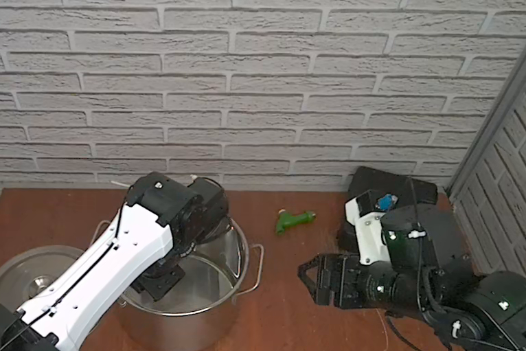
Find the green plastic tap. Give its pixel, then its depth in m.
(285, 220), 1.155 m
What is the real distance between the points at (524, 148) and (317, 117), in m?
0.422
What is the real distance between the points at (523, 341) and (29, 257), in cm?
91.5
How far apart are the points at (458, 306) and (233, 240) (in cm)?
46.9
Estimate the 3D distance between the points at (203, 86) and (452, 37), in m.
0.495
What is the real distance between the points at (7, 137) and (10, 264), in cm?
30.4
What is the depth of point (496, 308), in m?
0.452
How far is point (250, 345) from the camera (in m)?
0.971
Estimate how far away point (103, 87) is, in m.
1.052
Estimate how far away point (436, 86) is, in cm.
104.8
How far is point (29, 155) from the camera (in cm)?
120.2
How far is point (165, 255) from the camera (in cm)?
57.5
